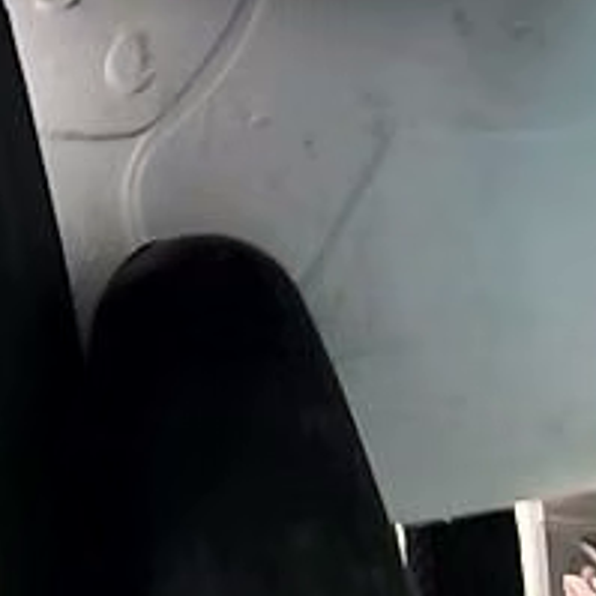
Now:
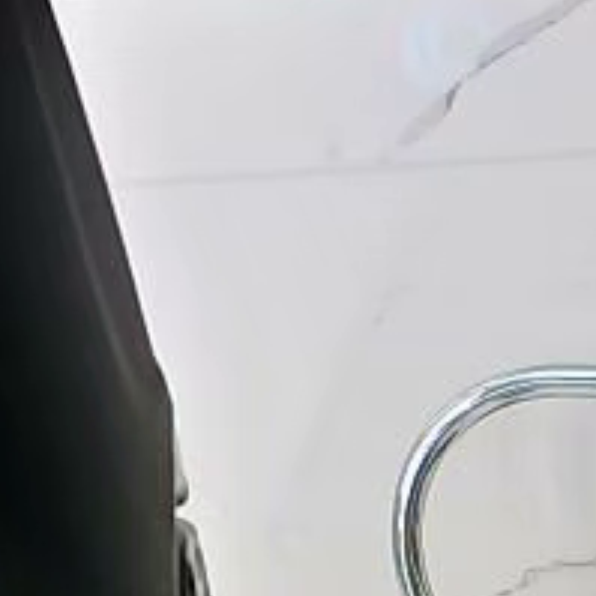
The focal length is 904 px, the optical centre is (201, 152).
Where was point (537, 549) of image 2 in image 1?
out of view
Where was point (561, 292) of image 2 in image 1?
hidden
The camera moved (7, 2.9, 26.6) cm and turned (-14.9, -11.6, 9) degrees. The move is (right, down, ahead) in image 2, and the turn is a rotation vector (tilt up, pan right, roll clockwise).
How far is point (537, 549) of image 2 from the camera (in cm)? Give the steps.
Match in image 1: out of view, so can't triangulate
Estimated depth ≈ 61.2 cm
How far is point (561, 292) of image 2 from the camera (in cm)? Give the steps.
Match in image 1: hidden, so can't triangulate
Estimated depth ≈ 59.0 cm
